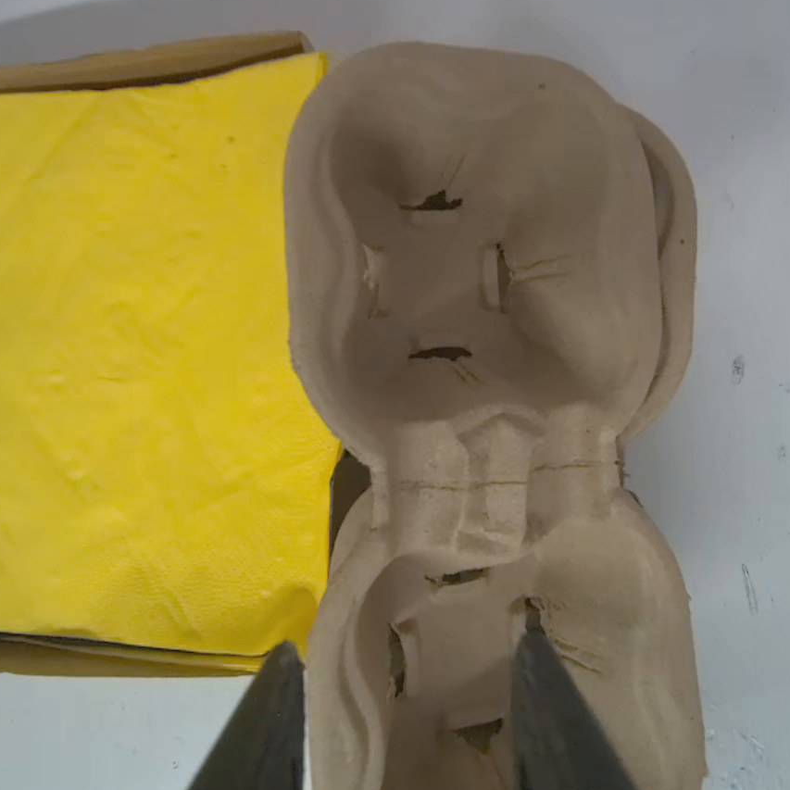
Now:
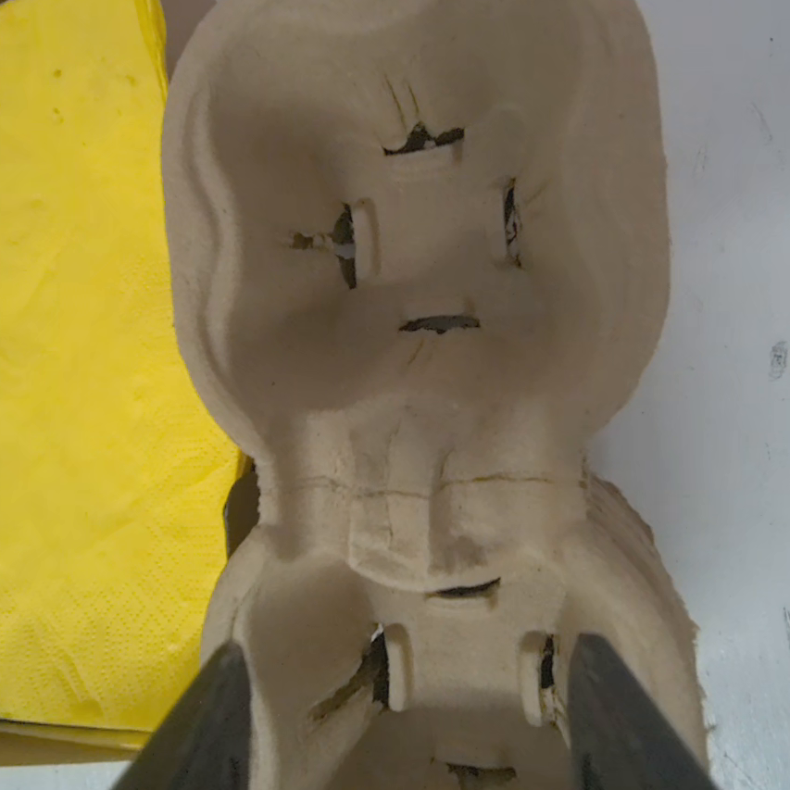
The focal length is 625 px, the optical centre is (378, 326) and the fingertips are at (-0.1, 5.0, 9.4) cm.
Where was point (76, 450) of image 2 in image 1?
[200, 428]
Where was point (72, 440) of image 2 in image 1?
[197, 420]
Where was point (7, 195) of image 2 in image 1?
[172, 224]
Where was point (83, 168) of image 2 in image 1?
[241, 211]
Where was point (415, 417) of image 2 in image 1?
[510, 421]
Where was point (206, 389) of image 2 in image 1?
[318, 394]
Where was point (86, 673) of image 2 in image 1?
[189, 609]
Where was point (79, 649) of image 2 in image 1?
[183, 590]
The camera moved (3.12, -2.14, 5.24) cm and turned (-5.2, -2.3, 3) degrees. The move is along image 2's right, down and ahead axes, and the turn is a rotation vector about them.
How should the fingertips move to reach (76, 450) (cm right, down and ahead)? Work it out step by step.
In image 1: (200, 428)
Lens distortion: small
Corrected for the turn = (200, 428) rotated by (5.2, 2.3, -3) degrees = (233, 378)
Disparity in x = 233 - 76 = 157 px
Pixels from centre = 233 - 378 = -145 px
Depth = (focal length * move right - pixels from centre * move ahead) / disparity = (625 * 3.12 - (-145) * 5.24) / 157 = (1950 - (-759.8)) / 157 = 2709.8 / 157 = 17.3 cm
Right of the camera ≈ -8.5 cm
Down from the camera ≈ 3.3 cm
From the fingertips = (right, down, depth) - fingertips = (-8.5, 3.3, 17.3) - (-0.1, 5.0, 9.4) = (-8.4, -1.7, 7.9) cm
Between the fingers? no
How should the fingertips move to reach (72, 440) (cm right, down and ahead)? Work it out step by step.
In image 1: (197, 420)
Lens distortion: small
Corrected for the turn = (197, 420) rotated by (5.2, 2.3, -3) degrees = (229, 370)
Disparity in x = 229 - 72 = 157 px
Pixels from centre = 229 - 378 = -149 px
Depth = (focal length * move right - pixels from centre * move ahead) / disparity = (625 * 3.12 - (-149) * 5.24) / 157 = (1950 - (-780.76)) / 157 = 2730.76 / 157 = 17.4 cm
Right of the camera ≈ -8.6 cm
Down from the camera ≈ 3.0 cm
From the fingertips = (right, down, depth) - fingertips = (-8.6, 3.0, 17.4) - (-0.1, 5.0, 9.4) = (-8.5, -2.0, 8.0) cm
Between the fingers? no
